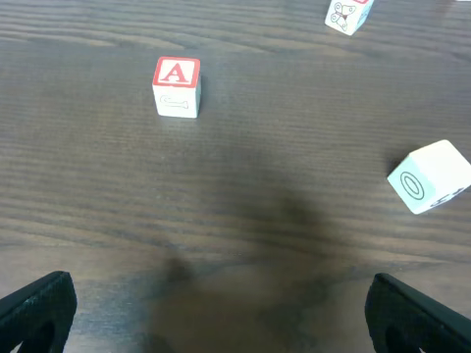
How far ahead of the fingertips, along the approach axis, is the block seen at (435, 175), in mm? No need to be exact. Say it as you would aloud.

Ninety-four millimetres

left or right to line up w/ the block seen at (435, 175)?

Right

